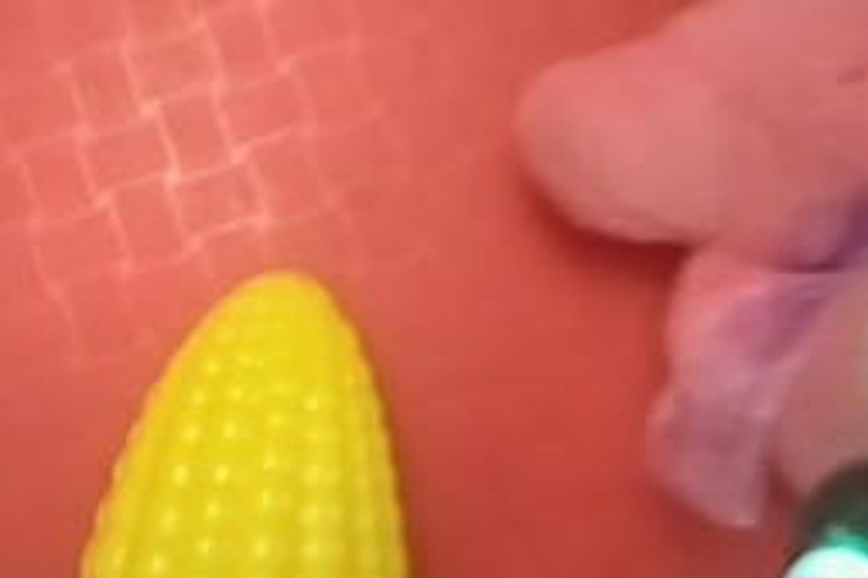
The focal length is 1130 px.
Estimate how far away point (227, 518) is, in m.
0.103
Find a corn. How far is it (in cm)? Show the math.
Location: (247, 501)
Edge pixels: (107, 489), (401, 507)
Span in the image = sqrt((401 - 107)**2 + (507 - 489)**2) = 295 px
Real span ~ 2.9 cm
Distance = focal length * real span / span in the image = 1130 * 2.9 / 295 = 11.1 cm
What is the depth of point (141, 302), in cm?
13.0
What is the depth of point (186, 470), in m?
0.105
